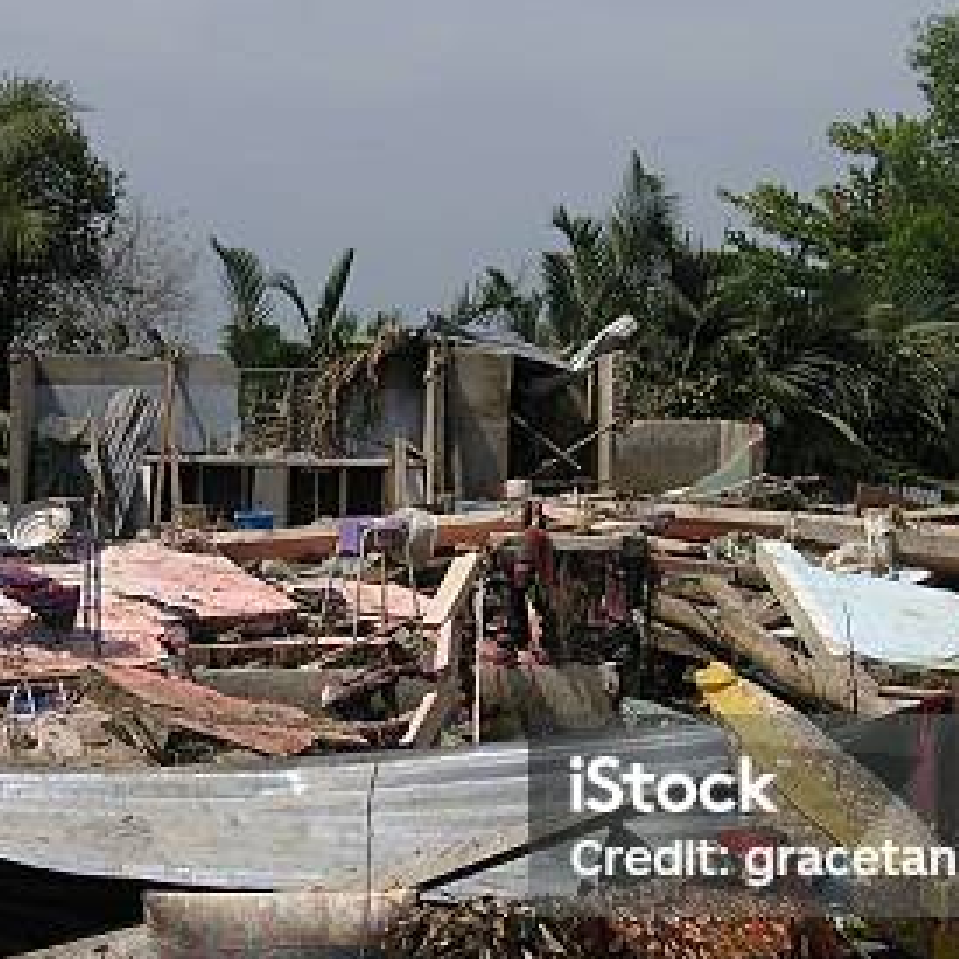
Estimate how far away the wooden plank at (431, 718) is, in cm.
851.6
